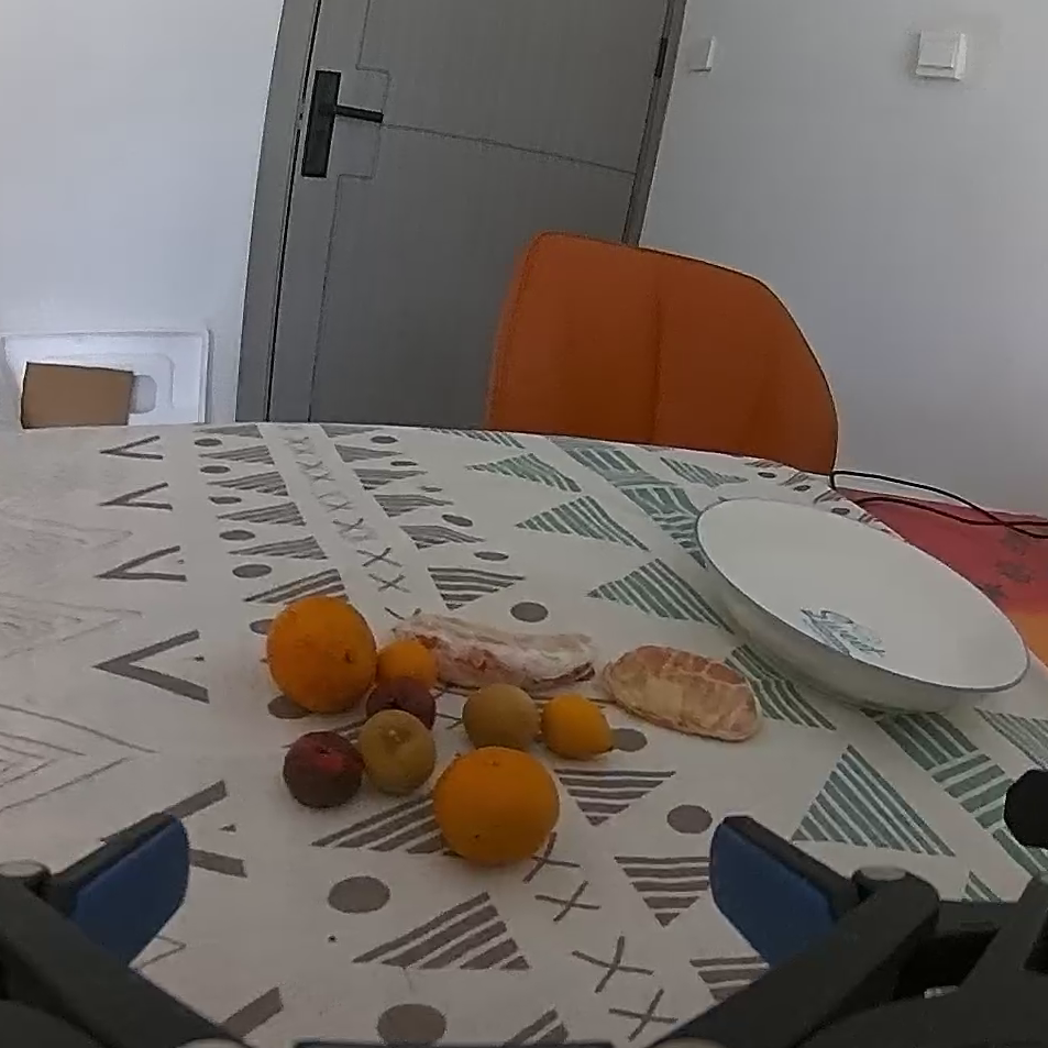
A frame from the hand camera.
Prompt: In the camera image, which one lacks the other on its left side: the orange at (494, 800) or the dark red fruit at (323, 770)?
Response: The dark red fruit.

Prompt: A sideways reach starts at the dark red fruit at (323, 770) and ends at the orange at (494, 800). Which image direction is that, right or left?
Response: Right.

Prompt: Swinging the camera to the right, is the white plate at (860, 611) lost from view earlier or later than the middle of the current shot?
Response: Later.

